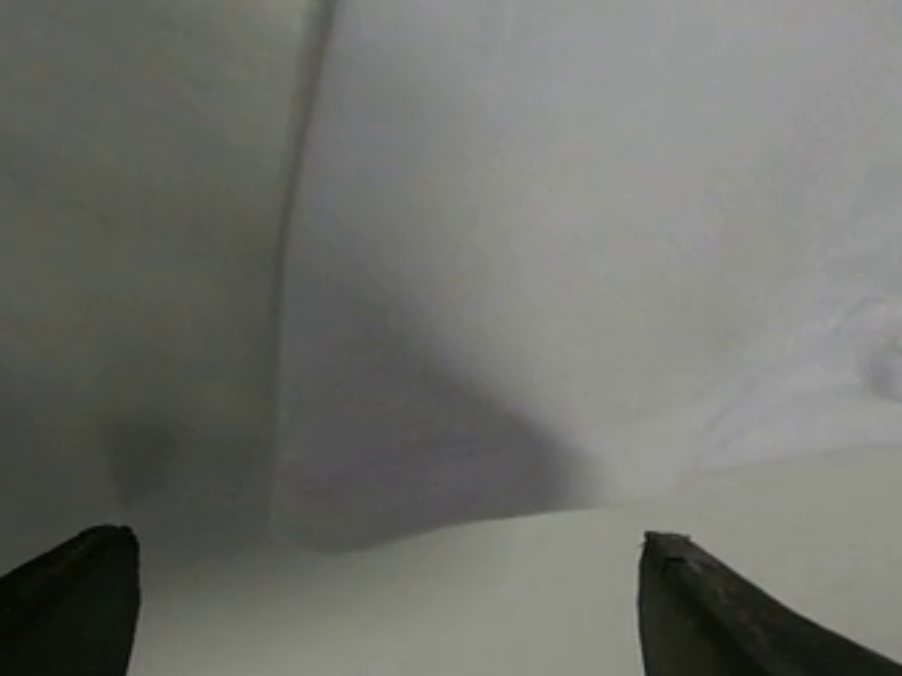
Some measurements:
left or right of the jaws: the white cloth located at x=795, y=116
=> right
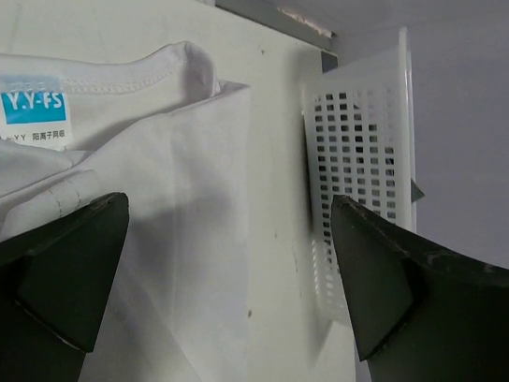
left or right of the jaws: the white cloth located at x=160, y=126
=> left
